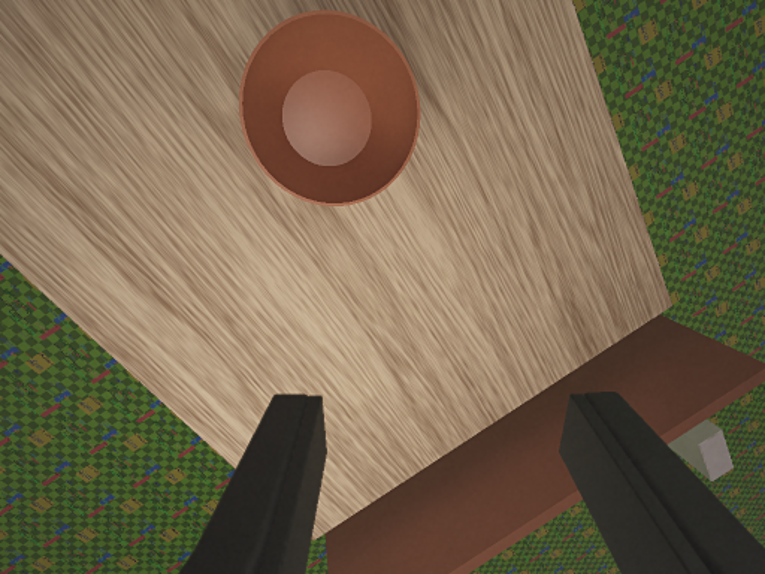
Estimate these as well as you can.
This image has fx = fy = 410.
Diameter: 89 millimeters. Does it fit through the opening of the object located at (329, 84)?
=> yes
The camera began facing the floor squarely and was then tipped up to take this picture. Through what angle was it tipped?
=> 22 deg
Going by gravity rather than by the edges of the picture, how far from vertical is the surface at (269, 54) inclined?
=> 19 deg
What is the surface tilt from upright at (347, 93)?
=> 90 deg
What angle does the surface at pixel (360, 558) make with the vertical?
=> 0 deg
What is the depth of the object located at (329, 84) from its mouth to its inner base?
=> 68 millimeters
